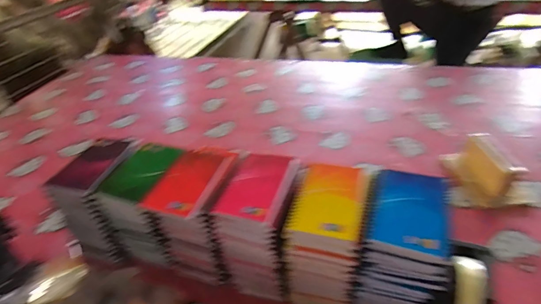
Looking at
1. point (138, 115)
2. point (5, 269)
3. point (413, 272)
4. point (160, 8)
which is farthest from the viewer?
point (160, 8)

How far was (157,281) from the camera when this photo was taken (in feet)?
1.914

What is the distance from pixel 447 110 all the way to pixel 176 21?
1723 millimetres

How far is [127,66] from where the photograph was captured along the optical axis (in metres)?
1.397

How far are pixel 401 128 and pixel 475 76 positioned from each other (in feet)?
1.569

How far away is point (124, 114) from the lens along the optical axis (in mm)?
1045

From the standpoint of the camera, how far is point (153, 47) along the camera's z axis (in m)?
2.023

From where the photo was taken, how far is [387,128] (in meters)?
0.874

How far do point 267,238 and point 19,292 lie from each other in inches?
17.41

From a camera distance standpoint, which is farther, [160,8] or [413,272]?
[160,8]

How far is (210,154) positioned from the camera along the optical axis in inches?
21.51

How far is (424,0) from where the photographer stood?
5.529 feet

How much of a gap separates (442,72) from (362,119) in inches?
18.57

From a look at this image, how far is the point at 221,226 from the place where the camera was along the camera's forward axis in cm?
45.9

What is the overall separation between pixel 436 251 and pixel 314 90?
0.794 meters

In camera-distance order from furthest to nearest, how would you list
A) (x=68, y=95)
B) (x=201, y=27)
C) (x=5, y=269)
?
(x=201, y=27) → (x=68, y=95) → (x=5, y=269)

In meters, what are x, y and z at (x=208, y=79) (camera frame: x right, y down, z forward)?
(-0.228, -0.269, 1.228)

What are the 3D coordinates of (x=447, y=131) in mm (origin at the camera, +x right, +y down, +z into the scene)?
(447, -53, 839)

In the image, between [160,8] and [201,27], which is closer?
[160,8]

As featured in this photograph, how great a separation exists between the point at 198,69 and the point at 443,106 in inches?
34.70

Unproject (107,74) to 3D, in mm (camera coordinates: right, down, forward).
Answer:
(-670, -321, 1367)

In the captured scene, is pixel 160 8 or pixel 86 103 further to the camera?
pixel 160 8

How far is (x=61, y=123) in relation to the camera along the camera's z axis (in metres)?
1.064
